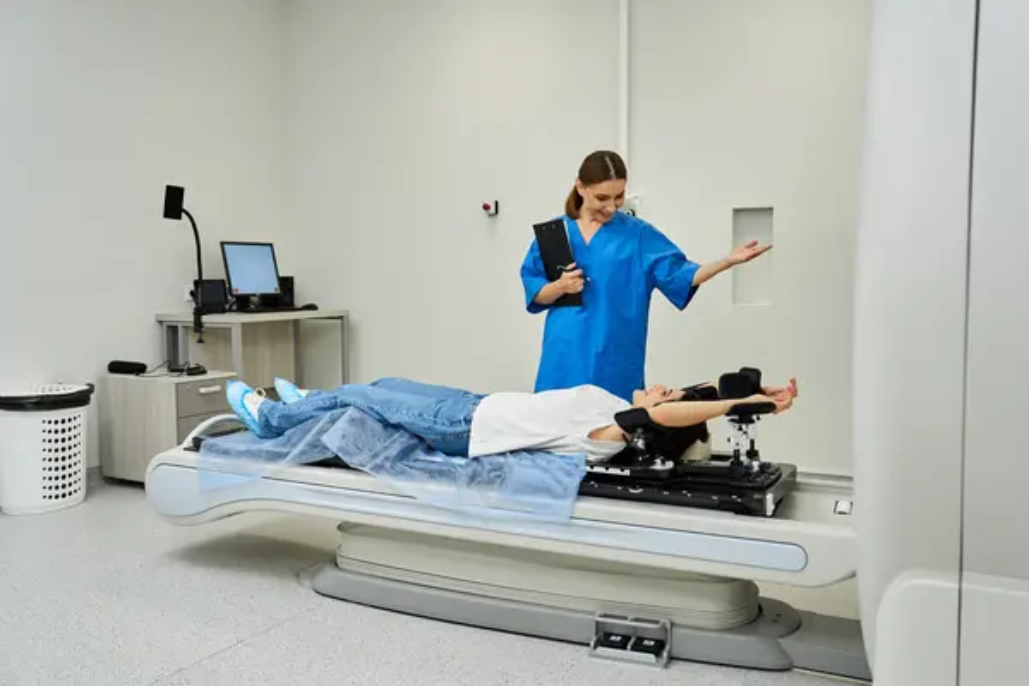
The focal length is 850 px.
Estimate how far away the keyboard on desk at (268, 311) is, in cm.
460.2
